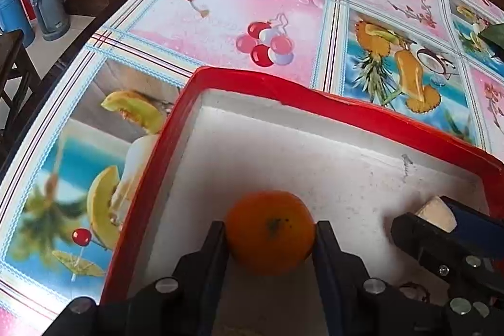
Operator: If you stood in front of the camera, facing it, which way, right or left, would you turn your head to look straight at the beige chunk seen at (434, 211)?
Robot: left
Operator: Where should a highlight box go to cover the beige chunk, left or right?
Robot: right
